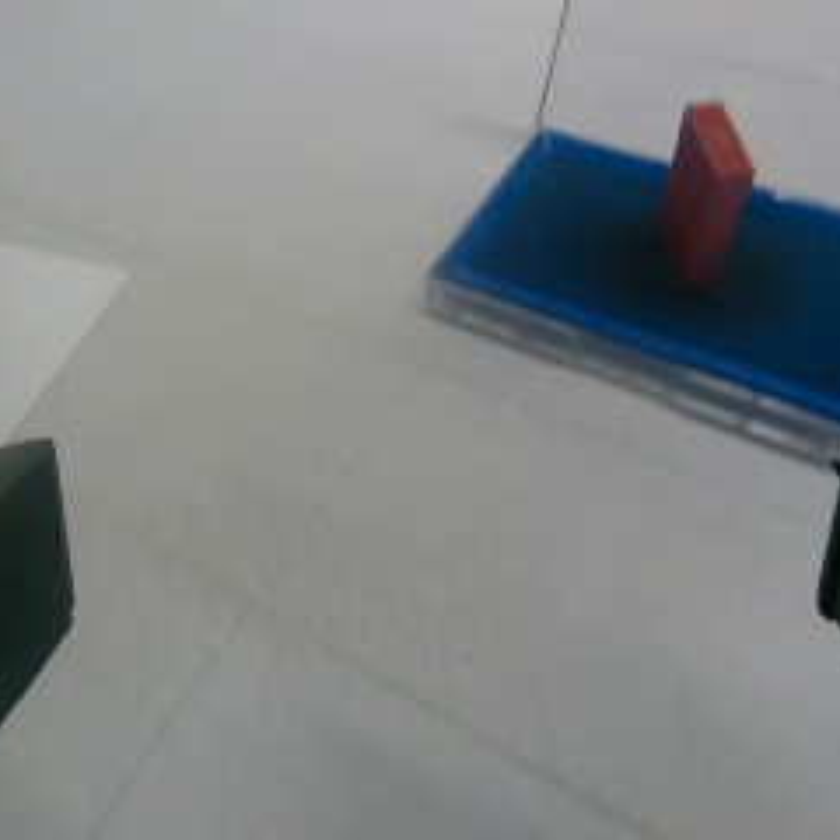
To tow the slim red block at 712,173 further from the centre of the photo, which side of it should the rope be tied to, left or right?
right
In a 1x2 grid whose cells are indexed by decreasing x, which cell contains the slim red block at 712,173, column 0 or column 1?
column 0
